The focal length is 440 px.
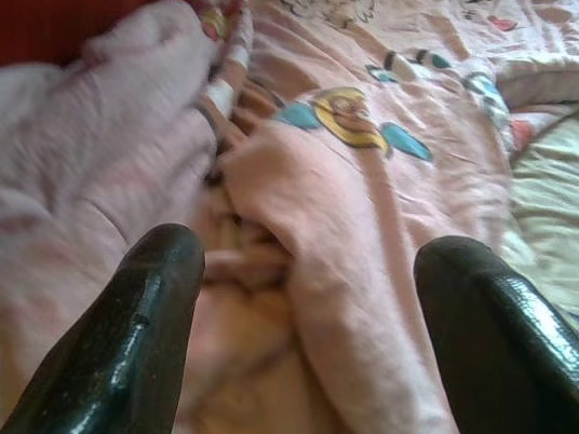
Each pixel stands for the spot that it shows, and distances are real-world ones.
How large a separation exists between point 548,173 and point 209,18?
17.66 inches

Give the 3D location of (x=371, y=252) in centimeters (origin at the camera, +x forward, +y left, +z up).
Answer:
(25.4, -4.7, -2.1)

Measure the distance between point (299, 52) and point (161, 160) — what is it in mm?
294

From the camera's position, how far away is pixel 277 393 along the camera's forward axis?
0.727 ft

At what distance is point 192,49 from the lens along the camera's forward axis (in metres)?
0.406

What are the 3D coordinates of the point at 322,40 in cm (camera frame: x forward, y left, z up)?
(56.9, -4.1, 22.8)

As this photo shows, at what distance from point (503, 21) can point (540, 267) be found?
577 mm

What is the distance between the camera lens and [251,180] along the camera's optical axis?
0.857 feet

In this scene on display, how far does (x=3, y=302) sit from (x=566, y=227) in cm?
48.1

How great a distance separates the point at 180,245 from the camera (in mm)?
92

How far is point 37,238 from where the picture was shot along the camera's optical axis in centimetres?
23.8

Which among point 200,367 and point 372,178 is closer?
point 200,367

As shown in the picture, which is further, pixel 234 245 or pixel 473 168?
pixel 473 168

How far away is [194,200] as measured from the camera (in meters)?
0.297

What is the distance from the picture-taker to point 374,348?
21.4 cm

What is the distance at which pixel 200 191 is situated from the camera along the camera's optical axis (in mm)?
303

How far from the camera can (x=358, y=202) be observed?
0.892 ft

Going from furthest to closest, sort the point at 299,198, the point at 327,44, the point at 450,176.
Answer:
the point at 327,44 > the point at 450,176 > the point at 299,198

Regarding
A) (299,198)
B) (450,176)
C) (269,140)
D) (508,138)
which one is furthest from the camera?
(508,138)

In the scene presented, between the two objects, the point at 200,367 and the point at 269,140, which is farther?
the point at 269,140

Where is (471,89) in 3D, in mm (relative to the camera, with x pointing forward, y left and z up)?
(422, -173, 122)

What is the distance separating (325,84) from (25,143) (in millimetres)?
287

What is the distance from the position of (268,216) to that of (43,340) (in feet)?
0.416
